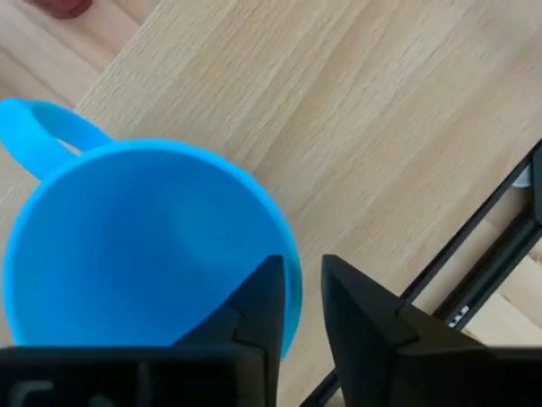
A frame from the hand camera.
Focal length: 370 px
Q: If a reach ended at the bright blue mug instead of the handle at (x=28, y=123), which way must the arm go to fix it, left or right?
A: Left
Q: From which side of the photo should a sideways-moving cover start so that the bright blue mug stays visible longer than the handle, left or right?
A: Left
